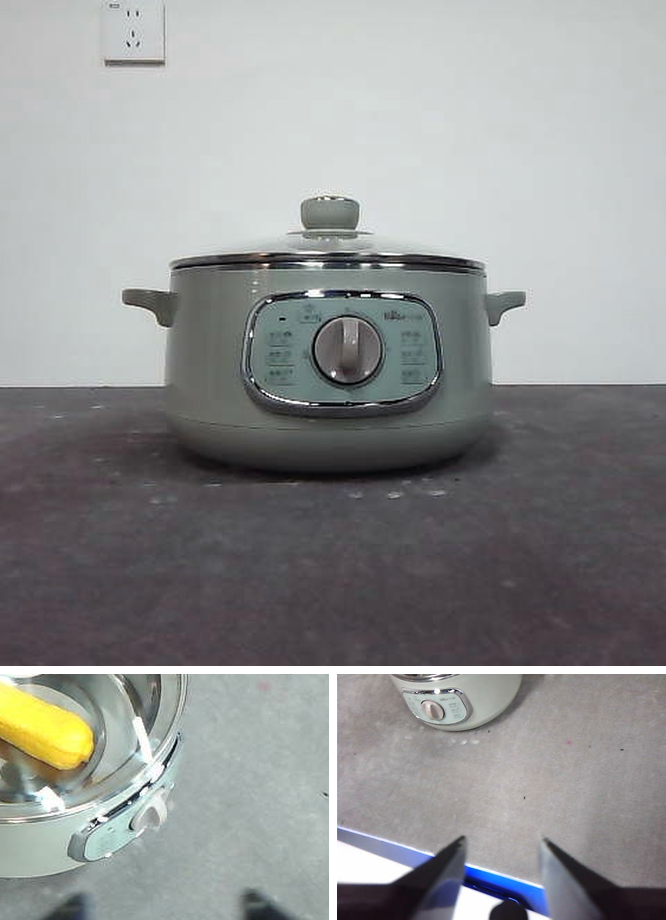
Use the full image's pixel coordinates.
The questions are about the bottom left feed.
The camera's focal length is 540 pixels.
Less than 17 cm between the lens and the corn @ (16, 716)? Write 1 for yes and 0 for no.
0
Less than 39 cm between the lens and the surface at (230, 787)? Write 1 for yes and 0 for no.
0
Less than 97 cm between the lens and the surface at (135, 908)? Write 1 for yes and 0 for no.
1
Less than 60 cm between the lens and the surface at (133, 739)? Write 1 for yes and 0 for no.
1
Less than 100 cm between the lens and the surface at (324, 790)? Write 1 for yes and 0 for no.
1
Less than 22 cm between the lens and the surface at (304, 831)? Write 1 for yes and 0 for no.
0
